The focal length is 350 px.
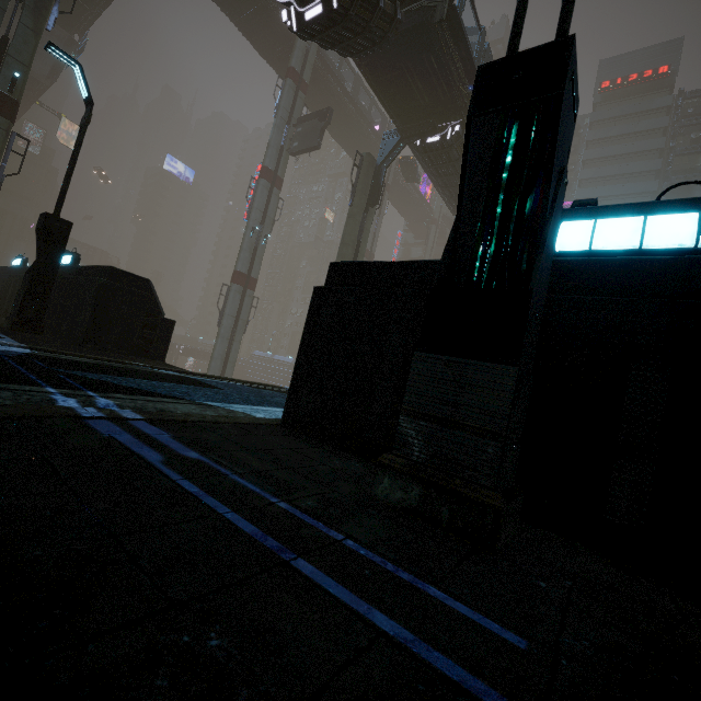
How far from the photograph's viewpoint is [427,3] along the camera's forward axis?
51.3ft

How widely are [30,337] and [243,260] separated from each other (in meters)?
21.9

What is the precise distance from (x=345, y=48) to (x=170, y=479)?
19964mm

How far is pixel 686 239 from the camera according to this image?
2.30 meters

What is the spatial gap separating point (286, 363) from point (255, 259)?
35.9 m

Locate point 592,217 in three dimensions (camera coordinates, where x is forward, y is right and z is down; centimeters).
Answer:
(270, 186, -102)

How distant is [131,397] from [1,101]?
22717 mm

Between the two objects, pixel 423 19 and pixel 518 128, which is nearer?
pixel 518 128

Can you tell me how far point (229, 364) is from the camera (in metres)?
28.5

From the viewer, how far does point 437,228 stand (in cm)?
5553

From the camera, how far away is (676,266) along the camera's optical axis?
2.35 meters

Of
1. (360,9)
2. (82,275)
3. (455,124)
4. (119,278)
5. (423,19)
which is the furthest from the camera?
(455,124)

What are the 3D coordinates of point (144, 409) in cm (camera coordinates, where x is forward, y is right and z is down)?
(331, -195, 55)

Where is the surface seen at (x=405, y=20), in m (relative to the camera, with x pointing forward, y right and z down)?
(16.36, 2.58, -15.41)

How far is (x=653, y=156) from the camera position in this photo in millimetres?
46156

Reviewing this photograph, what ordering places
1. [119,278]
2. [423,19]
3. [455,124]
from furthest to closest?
1. [455,124]
2. [423,19]
3. [119,278]

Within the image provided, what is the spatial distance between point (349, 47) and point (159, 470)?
1955 cm

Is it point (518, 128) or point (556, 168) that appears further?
point (518, 128)

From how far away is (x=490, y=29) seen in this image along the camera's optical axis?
6625cm

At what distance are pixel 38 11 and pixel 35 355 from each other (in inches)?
911

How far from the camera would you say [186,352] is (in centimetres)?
6131

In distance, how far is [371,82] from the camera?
19594mm

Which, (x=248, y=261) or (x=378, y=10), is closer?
(x=378, y=10)
